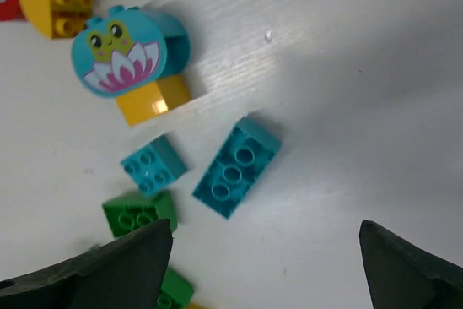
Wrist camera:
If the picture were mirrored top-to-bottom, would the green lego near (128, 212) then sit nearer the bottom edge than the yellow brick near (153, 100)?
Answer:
no
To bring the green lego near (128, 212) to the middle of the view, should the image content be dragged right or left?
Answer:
right
